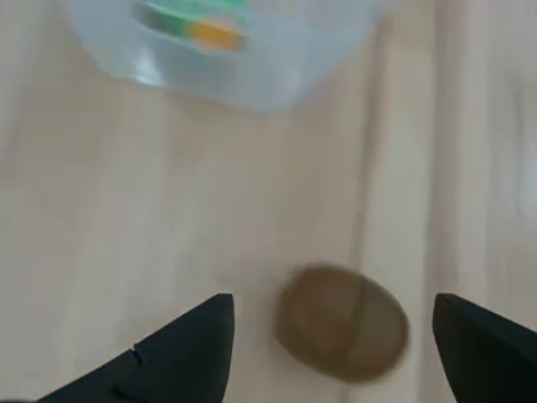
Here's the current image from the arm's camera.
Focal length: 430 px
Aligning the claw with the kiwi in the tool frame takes one centimetre right and four centimetres down.
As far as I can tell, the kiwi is nineteen centimetres from the camera.
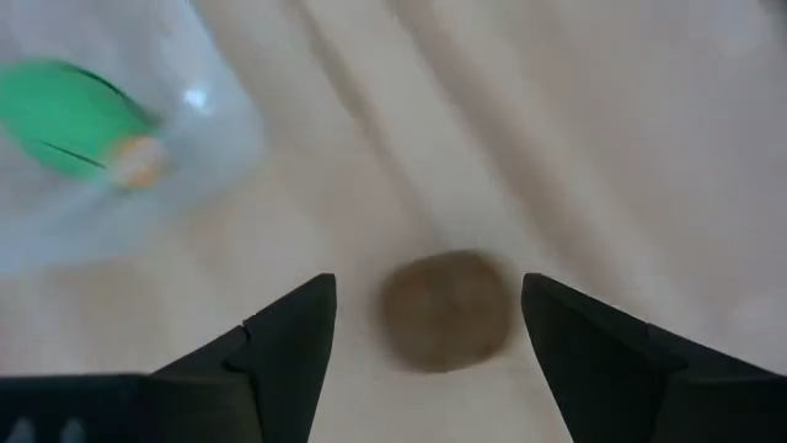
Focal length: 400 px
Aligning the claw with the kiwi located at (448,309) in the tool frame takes one centimetre right and four centimetres down.
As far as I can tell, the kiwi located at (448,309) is seventeen centimetres from the camera.
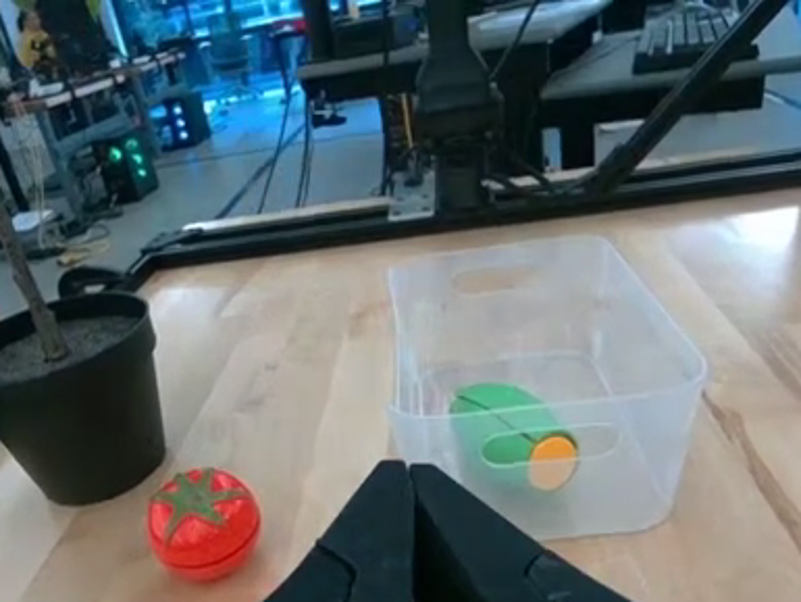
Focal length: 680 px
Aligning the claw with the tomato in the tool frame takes eight centimetres left and eleven centimetres down.
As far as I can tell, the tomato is thirty-two centimetres from the camera.
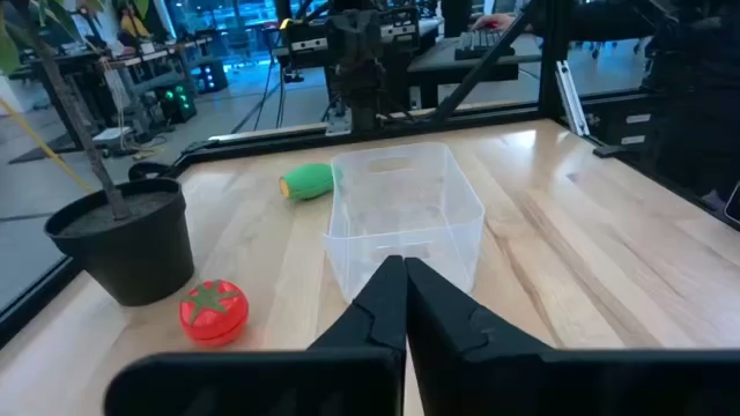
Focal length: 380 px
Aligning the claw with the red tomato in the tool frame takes fourteen centimetres left and twelve centimetres down.
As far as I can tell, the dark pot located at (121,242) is thirty-three centimetres from the camera.
